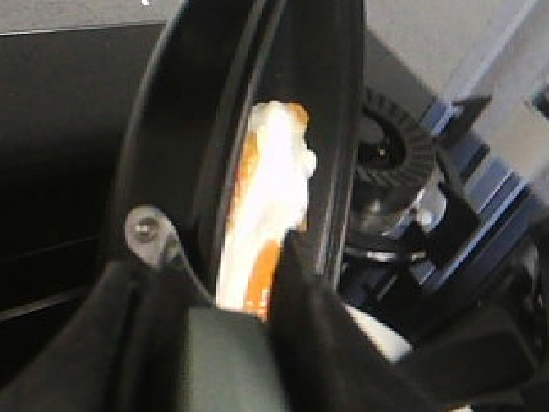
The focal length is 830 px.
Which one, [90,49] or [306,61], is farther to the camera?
[90,49]

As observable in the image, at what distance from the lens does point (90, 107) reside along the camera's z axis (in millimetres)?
538

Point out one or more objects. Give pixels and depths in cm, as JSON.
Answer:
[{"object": "fried egg", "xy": [271, 201], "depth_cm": 19.9}, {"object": "pan", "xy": [247, 92], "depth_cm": 14.7}]

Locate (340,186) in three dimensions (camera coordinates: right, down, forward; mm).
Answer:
(22, -7, 278)

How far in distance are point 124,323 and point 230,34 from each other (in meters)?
0.069

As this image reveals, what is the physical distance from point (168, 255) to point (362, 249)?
40.1cm

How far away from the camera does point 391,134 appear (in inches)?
23.44

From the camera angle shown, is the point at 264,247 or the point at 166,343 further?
the point at 264,247

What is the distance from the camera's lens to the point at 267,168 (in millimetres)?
201

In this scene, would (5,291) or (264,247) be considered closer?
(264,247)

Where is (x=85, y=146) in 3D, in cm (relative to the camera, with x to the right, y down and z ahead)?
(-11.8, -3.7, 50.9)

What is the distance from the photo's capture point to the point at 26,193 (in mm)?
463

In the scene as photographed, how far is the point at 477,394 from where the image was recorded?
14.59 inches

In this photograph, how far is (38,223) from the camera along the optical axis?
451 millimetres

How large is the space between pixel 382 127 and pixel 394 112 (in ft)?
0.066

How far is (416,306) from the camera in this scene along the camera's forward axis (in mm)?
521

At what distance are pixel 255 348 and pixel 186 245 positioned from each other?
43 mm

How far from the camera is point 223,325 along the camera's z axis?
10.2 cm
